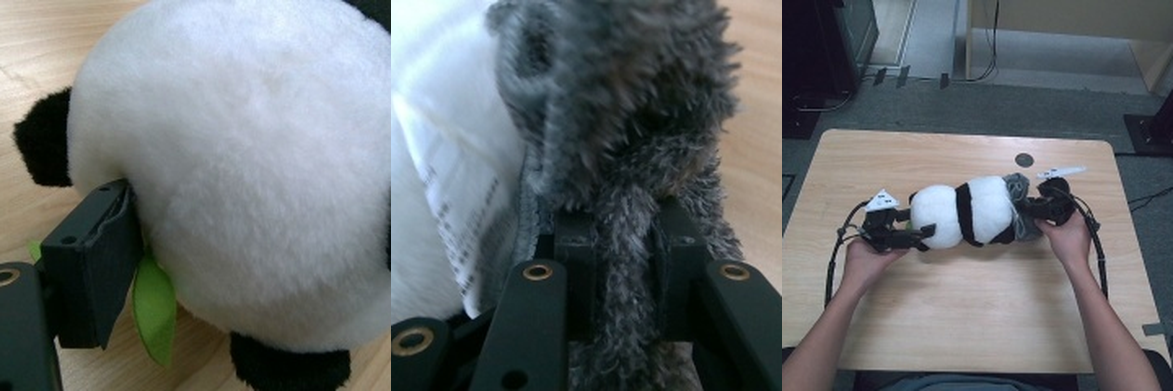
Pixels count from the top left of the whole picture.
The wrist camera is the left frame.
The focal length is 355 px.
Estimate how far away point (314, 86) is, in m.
0.079
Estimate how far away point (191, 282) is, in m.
0.090
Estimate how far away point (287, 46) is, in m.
0.091
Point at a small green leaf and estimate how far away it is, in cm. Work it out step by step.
Pixel: (154, 312)
Edges: (133, 306), (177, 306)
Apparent size = 177 - 133 = 44 px
True size ≈ 1.1 cm
Distance from the camera = focal length * true size / apparent size = 355 * 1.1 / 44 = 8.9 cm
